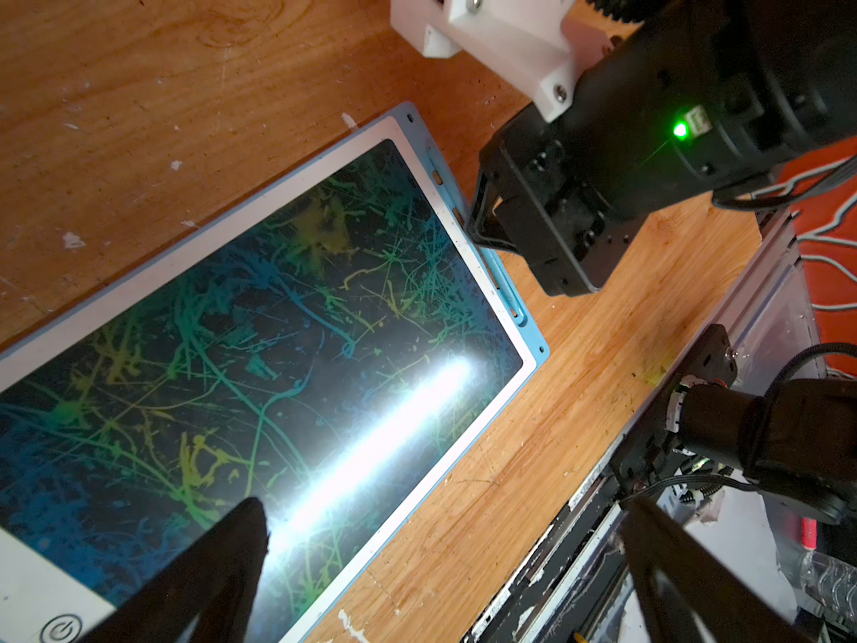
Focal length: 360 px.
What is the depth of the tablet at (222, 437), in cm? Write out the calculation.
Physical size ≈ 19.3 cm
Edges: (122, 278), (329, 607)
Size in pixels = √((329 - 122)² + (607 - 278)²) = 389 px
Distance = focal length × physical size / size in pixels = 360 × 19.3 / 389 = 17.9 cm
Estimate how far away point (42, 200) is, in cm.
14.6
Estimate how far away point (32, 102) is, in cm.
14.3
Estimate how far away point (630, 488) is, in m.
0.33
